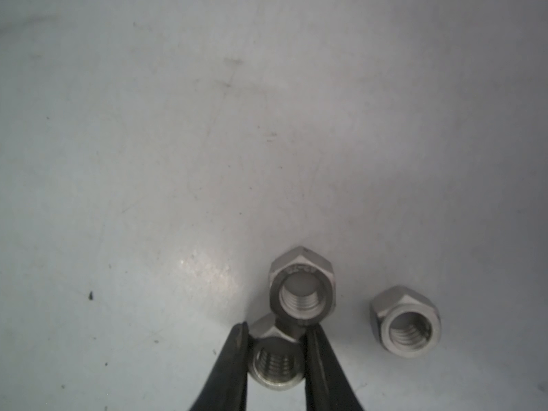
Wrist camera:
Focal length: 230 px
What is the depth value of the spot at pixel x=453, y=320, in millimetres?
86 mm.
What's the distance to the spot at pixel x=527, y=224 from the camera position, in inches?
The camera is 3.0 in from the spot at pixel x=527, y=224.
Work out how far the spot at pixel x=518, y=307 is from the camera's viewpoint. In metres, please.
Roughly 0.082 m.
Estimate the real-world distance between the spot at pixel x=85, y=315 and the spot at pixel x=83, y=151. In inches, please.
Close to 2.7 in.
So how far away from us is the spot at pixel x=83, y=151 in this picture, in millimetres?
Roughly 92 mm from the viewpoint.
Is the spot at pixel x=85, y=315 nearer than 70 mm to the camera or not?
no
